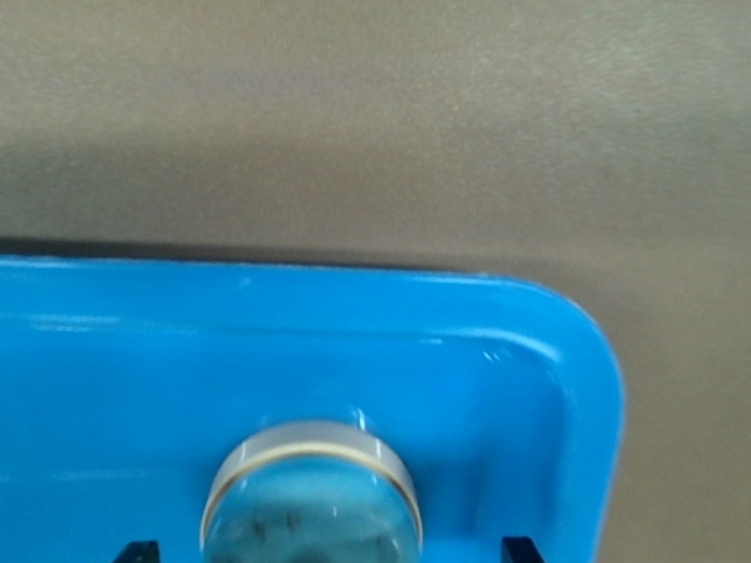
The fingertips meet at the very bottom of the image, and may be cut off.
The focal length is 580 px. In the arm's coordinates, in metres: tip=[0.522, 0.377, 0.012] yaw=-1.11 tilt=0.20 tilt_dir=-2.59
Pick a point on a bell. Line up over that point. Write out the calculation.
Bell: at (314, 539)
Spot straight below the gripper: (330, 550)
Error right in the image ≈ -0.004 m
Error up in the image ≈ 0.017 m
Image right, in the arm's axes = (cos(yaw), sin(yaw)) = (cos(-1.11), sin(-1.11)) = (0.445, -0.896)
Image up, in the arm's axes = (-sin(yaw), cos(yaw)) = (0.896, 0.445)
Move = error right * image right + error up * image up = -0.004 * (0.445, -0.896) + 0.017 * (0.896, 0.445) = (0.013, 0.011) m
Goal = tip + move = (0.522, 0.377) + (0.013, 0.011) = (0.535, 0.388) m
Distance to move = sqrt(0.013^2 + 0.011^2) = 0.017 m
Lined up before moving (within 0.02 m)? 0.017 < 0.02, so yes
